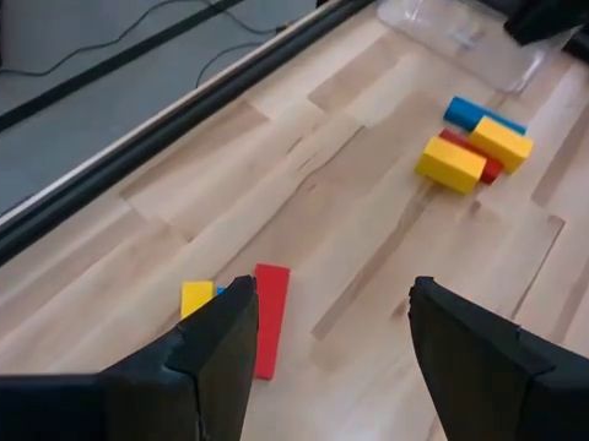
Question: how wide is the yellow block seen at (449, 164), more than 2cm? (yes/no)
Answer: yes

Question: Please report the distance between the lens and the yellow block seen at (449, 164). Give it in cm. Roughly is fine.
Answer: 40cm

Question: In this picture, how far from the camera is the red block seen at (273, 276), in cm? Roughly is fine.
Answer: 34cm

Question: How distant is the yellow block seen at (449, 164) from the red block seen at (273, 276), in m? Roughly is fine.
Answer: 0.21m

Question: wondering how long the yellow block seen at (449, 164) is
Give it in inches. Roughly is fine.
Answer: 2in

